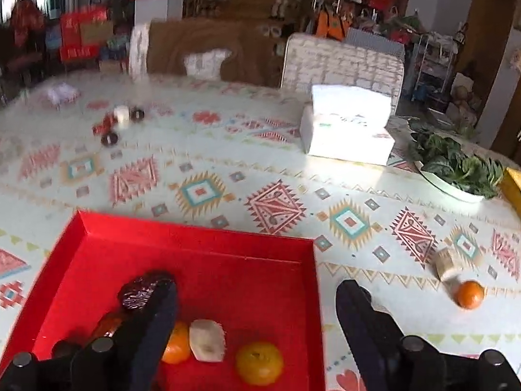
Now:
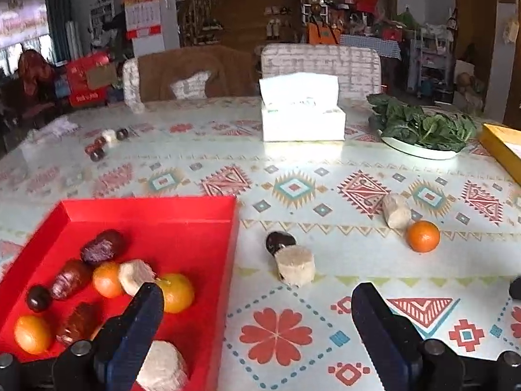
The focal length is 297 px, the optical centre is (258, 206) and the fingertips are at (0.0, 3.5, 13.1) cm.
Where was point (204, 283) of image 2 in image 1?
[285, 346]
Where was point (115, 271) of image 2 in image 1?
[183, 336]
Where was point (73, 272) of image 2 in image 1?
[116, 323]
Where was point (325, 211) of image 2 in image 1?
[384, 256]
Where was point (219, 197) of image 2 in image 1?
[293, 239]
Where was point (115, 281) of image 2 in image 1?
[184, 348]
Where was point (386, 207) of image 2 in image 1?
[440, 260]
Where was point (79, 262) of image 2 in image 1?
[121, 309]
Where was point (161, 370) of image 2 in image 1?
out of view
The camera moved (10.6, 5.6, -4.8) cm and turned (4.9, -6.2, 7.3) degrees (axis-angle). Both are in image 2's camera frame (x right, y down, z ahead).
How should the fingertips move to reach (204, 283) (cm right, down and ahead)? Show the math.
Match in image 1: (285, 346)
Lens distortion: significant, but it mostly cancels in the depth
With the camera's turn undone = (285, 346) rotated by (-4.9, 6.2, -7.3) degrees = (340, 374)
Parallax in x = 340 - 204 = 136 px
Pixels from centre = 340 - 258 = 82 px
Depth = (focal length * move right - pixels from centre * move ahead) / parallax = (297 * 10.6 - 82 * (-4.8)) / 136 = (3148.2 - (-393.6)) / 136 = 3541.8 / 136 = 26.0 cm
Right of the camera ~ -4.9 cm
Down from the camera ~ 7.0 cm
Offset = (right, down, depth) - fingertips = (-4.9, 7.0, 26.0) - (0.0, 3.5, 13.1) = (-4.9, 3.5, 12.9) cm
Between the fingers? no
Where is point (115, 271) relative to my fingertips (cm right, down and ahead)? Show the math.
Match in image 1: (183, 336)
Lens distortion: too large to triangulate
Depth by eye ~ 23.3 cm
Right of the camera ~ -12.5 cm
Down from the camera ~ 5.7 cm
Offset = (right, down, depth) - fingertips = (-12.5, 5.7, 23.3) - (0.0, 3.5, 13.1) = (-12.5, 2.2, 10.2) cm
Between the fingers? no
